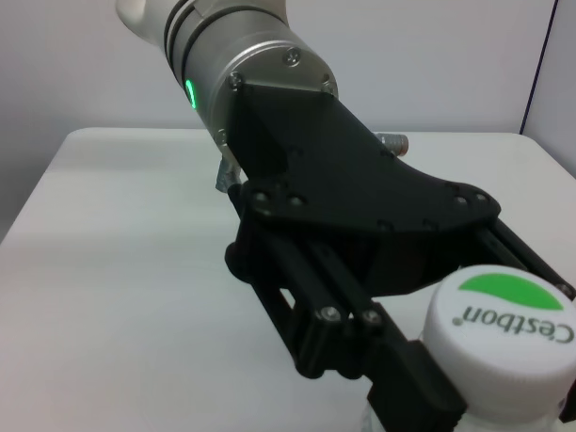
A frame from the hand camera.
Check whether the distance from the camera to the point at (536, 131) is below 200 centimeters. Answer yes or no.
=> Yes
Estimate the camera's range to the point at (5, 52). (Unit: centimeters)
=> The depth is 67.5 centimeters.
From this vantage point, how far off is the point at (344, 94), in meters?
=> The camera is 0.747 meters from the point at (344, 94).
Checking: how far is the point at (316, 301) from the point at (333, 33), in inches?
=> 23.8 inches
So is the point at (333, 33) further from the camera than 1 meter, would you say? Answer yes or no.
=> No
